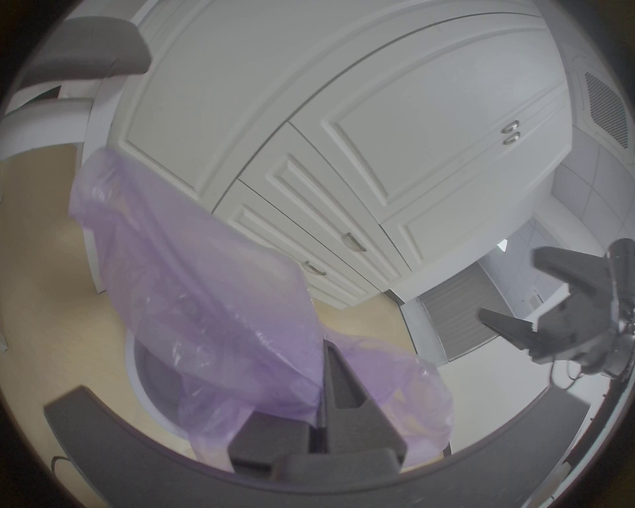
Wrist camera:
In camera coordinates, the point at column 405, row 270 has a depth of 28.7 inches.
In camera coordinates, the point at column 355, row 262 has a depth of 25.4 inches.
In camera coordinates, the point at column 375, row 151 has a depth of 14.5 inches.
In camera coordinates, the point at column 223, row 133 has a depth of 11.8 inches.
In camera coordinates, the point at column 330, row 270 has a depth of 26.3 inches.
